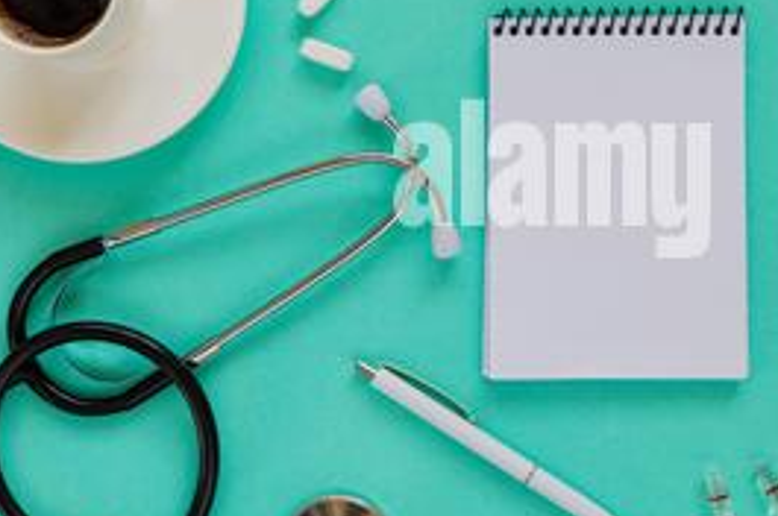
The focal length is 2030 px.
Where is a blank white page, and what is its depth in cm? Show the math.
Position in the image: (617, 262)
Edge pixels: (615, 376), (620, 21)
Apparent span = √((620 - 615)² + (376 - 21)²) = 355 px
Real span ≈ 14.9 cm
Distance from the camera = focal length · real span / apparent span = 2030 · 14.9 / 355 = 85.2 cm
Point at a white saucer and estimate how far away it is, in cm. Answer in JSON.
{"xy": [162, 21], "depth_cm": 82.2}
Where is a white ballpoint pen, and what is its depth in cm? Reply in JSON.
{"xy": [488, 447], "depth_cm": 84.3}
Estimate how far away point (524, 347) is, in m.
0.852
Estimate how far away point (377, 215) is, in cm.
85.7
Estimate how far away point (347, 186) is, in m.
0.858
